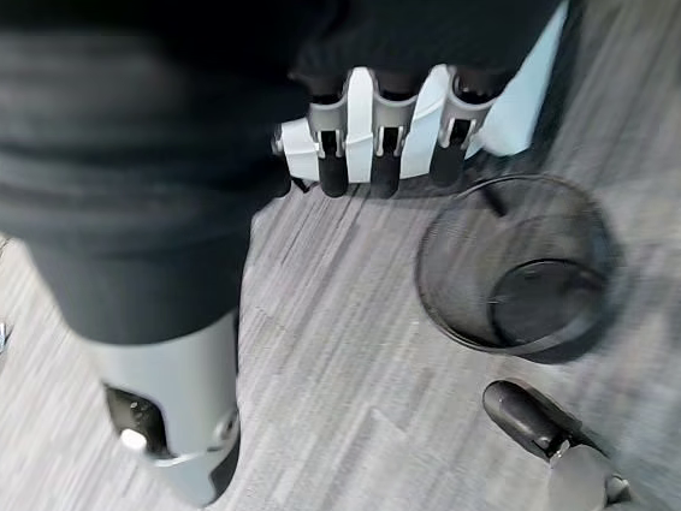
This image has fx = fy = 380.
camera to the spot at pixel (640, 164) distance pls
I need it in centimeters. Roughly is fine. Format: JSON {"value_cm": 62}
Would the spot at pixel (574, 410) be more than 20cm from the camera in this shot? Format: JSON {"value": true}
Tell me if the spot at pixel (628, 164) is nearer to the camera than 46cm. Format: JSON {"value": false}
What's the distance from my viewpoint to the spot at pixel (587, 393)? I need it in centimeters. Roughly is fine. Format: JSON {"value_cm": 56}
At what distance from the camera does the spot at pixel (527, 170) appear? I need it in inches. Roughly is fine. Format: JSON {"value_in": 28}
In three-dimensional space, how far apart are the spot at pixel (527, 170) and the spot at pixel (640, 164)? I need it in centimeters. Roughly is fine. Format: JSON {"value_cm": 16}
